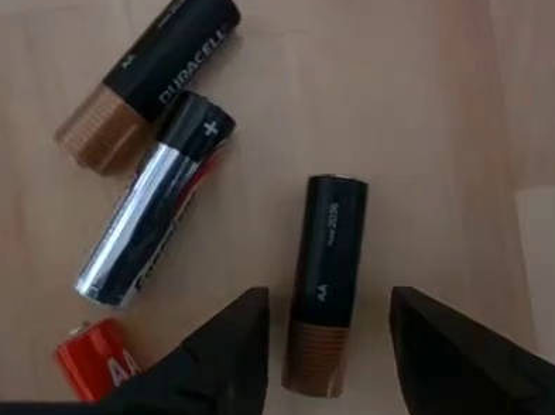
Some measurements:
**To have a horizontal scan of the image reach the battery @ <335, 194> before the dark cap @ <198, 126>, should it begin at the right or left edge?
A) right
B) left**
A) right

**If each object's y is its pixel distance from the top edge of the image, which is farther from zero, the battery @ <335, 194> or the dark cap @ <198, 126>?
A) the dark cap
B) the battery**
B) the battery

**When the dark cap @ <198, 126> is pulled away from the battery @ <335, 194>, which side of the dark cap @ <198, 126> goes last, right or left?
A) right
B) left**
A) right

